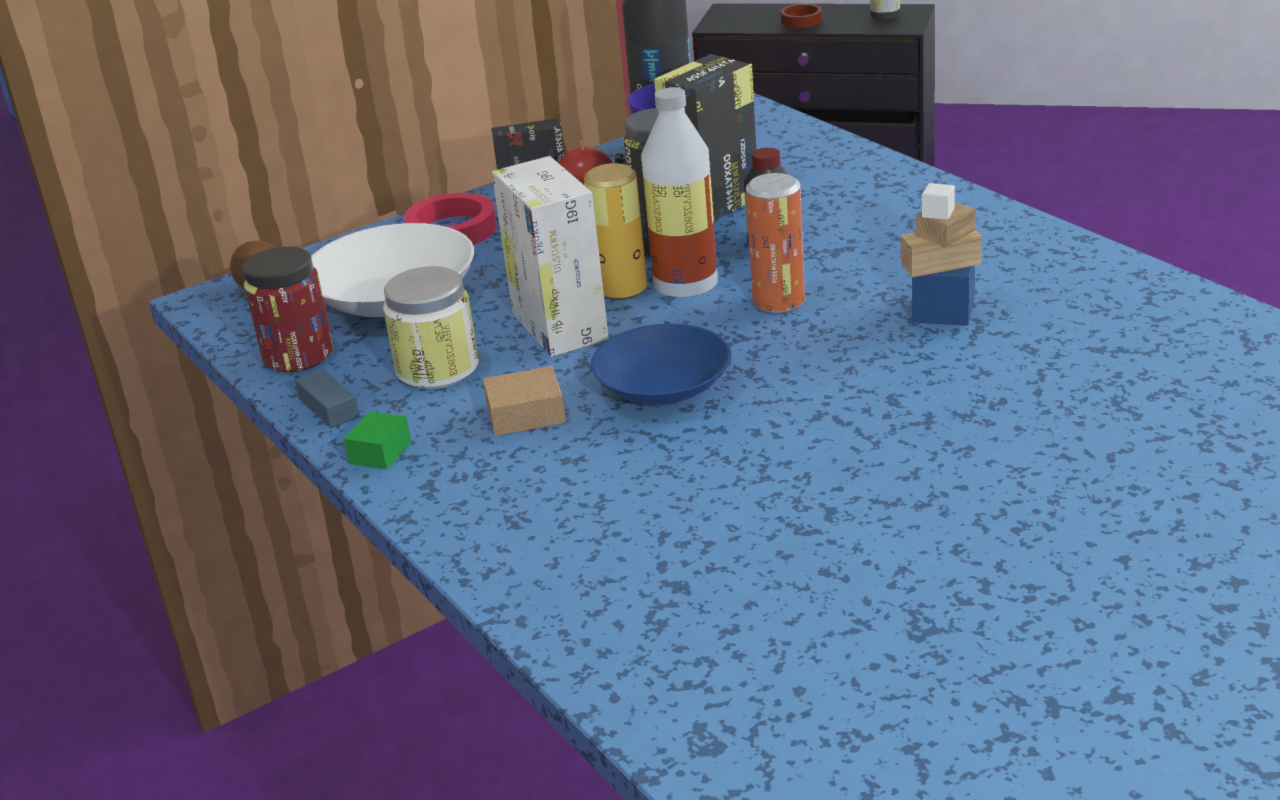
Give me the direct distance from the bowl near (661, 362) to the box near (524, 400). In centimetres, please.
Roughly 16 centimetres.
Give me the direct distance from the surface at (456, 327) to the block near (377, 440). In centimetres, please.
Roughly 15 centimetres.
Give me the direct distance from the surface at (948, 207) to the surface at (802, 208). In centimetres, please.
Roughly 33 centimetres.
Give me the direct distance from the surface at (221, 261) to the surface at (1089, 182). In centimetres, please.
Roughly 234 centimetres.
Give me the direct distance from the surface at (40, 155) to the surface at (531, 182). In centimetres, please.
Roughly 77 centimetres.
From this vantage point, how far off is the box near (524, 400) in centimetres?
Roughly 151 centimetres.
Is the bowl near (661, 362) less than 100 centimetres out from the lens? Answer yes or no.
No.
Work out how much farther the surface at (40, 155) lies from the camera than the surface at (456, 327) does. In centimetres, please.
Roughly 45 centimetres.
